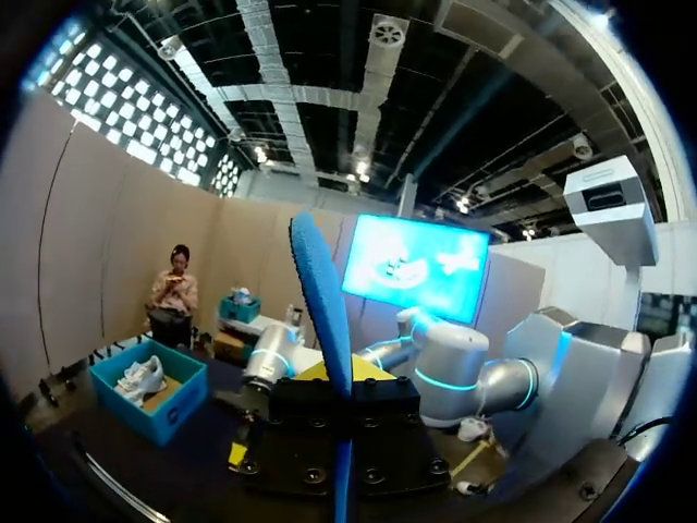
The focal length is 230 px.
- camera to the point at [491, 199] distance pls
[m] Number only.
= 6.03
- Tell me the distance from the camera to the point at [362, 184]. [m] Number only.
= 7.54
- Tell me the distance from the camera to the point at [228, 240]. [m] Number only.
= 2.50
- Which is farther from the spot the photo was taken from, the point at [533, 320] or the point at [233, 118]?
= point at [233, 118]
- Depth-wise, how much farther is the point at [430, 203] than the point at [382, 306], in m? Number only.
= 5.23
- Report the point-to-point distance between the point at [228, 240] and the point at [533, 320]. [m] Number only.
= 2.85
